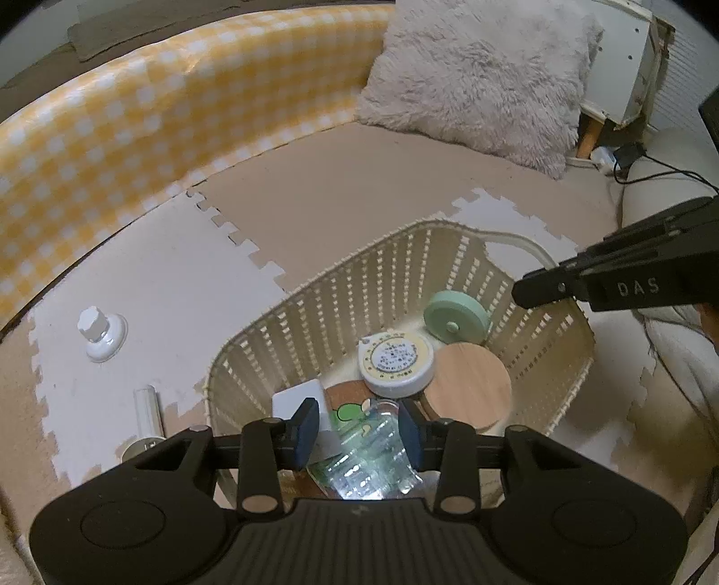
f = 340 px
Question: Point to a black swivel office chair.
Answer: black swivel office chair not found

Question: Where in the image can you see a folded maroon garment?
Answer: folded maroon garment not found

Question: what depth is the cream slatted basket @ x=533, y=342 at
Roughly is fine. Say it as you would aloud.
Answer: two hundred seven millimetres

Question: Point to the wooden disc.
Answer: x=470, y=386

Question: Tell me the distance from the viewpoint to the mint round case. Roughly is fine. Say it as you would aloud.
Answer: two hundred thirty-three millimetres

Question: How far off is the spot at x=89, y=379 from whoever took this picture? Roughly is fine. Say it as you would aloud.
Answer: two hundred forty-four millimetres

